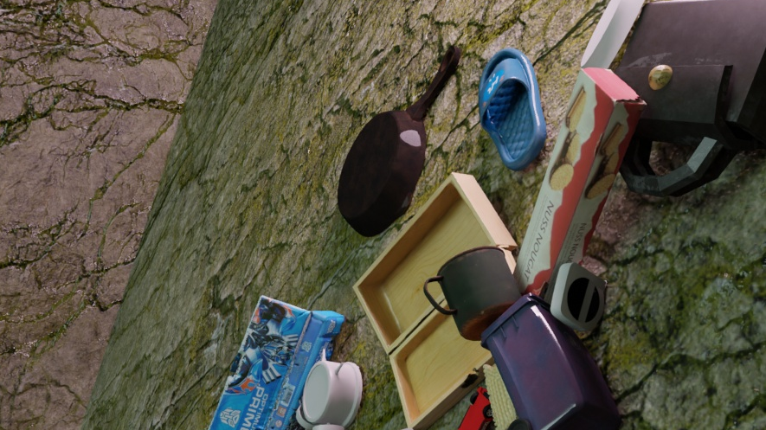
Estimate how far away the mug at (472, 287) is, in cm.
90.2
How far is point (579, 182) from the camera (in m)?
0.82
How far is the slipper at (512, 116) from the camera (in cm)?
108.1
